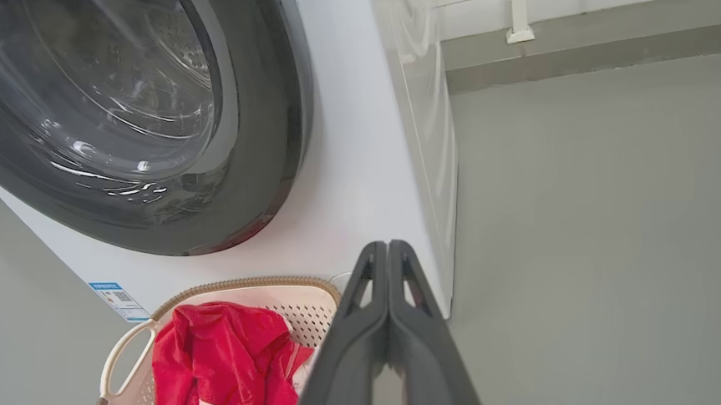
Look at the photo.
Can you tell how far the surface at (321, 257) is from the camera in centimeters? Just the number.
55.7
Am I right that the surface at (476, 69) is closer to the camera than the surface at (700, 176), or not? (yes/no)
no
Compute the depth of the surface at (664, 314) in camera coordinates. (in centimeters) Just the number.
53.5
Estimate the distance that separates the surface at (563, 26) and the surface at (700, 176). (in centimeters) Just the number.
72.1
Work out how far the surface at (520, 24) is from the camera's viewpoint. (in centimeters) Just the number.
126.2
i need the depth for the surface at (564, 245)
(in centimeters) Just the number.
67.8
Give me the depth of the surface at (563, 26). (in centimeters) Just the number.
124.1
